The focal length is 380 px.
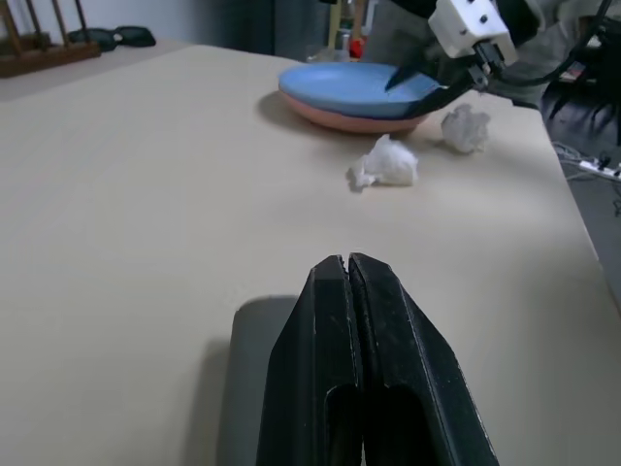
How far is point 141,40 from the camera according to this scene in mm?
687

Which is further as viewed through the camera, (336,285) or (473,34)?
(473,34)

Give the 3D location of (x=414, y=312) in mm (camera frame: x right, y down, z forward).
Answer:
(19, 15, 73)

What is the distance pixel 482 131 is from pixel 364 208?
201mm

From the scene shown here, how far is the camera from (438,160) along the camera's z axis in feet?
1.275

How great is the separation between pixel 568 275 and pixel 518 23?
0.731 ft

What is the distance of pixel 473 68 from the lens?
322mm

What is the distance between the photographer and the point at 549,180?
1.242ft

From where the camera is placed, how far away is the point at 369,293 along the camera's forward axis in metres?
0.074

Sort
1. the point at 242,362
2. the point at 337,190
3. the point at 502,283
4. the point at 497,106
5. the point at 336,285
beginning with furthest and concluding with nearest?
the point at 497,106, the point at 337,190, the point at 502,283, the point at 242,362, the point at 336,285

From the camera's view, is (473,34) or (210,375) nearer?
(210,375)

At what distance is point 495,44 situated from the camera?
31.1 cm

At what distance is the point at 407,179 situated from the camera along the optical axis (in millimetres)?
336

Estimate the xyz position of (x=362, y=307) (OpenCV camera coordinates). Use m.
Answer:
(0.009, 0.014, 0.072)

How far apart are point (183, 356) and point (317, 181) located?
0.193 meters

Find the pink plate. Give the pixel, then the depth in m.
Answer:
(354, 122), 0.399 m

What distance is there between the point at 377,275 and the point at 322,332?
0.070ft

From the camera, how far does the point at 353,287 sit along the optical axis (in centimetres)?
7.9
